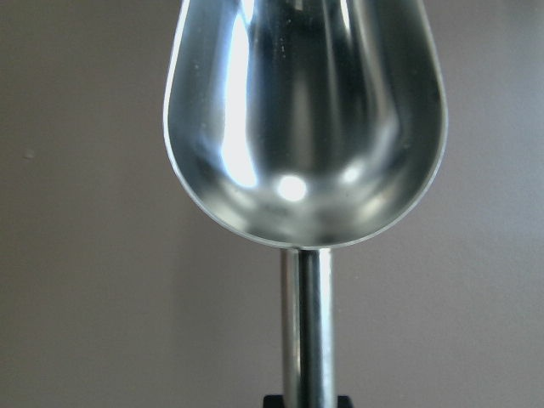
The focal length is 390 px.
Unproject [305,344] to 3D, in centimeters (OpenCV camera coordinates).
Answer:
(0.9, 3.8, 10.6)

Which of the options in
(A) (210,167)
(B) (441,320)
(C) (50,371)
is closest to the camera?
(A) (210,167)

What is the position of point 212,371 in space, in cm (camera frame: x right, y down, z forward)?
(-4.3, 11.9, 27.8)

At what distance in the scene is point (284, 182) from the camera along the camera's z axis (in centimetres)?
13.4

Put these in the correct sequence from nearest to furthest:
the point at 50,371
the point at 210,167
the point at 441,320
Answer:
the point at 210,167, the point at 50,371, the point at 441,320

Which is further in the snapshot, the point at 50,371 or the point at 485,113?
the point at 485,113

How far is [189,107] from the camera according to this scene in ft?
0.441

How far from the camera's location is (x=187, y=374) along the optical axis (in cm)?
27.7

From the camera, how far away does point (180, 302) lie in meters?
0.278

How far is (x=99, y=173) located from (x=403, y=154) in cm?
21.5

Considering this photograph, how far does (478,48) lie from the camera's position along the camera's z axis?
0.306 meters

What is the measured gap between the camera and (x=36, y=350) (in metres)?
0.267

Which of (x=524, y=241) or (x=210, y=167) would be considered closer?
(x=210, y=167)

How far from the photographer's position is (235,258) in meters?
0.283

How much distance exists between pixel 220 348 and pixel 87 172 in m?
0.154

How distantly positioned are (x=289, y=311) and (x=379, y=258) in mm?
198

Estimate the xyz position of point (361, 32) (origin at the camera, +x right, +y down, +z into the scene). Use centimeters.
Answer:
(3.1, -5.9, 13.7)

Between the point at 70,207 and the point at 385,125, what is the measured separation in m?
0.225

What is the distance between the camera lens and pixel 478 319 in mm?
300

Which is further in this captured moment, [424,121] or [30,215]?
[30,215]

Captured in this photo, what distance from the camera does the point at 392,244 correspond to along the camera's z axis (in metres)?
0.295

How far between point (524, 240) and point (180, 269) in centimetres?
26.3

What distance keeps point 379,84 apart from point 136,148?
0.193 metres
